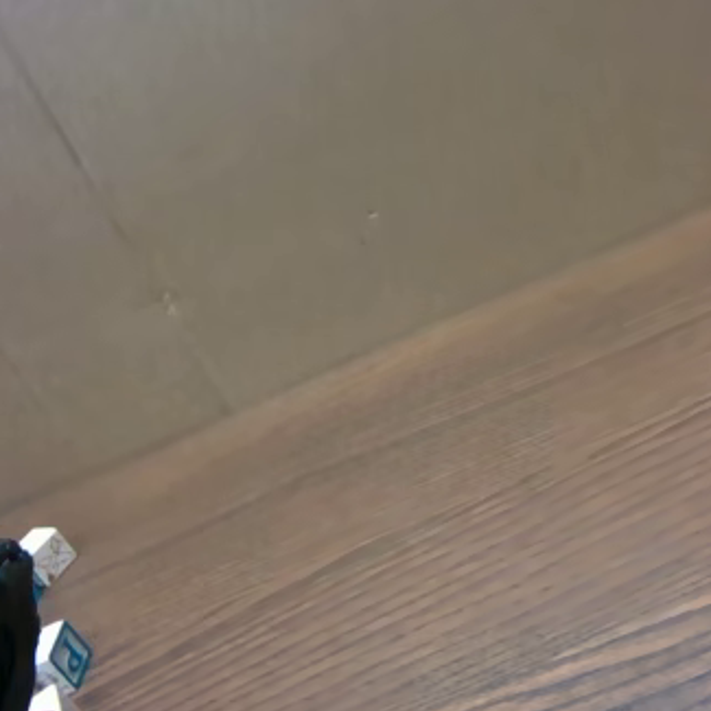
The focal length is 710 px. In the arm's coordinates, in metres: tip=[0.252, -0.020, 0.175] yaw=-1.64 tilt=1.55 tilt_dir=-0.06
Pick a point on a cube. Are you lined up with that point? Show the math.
Cube: at (60, 653)
Going straight down, the gripper lands: below the image
Offset right in the image ≈ -0.291 m
Offset up in the image ≈ 0.207 m
Image right, in the arm's axes = (cos(yaw), sin(yaw)) = (cos(-1.64), sin(-1.64)) = (-0.069, -0.998)
Image up, in the arm's axes = (-sin(yaw), cos(yaw)) = (0.998, -0.069)
Move = offset right × image right + offset up × image up = -0.291 × (-0.069, -0.998) + 0.207 × (0.998, -0.069) = (0.227, 0.276) m
Target = tip + move = (0.252, -0.020) + (0.227, 0.276) = (0.479, 0.256) m
Distance to move = √(0.227² + 0.276²) = 0.357 m
Lined up (within 0.02 m)? 0.357 ≥ 0.02, so no
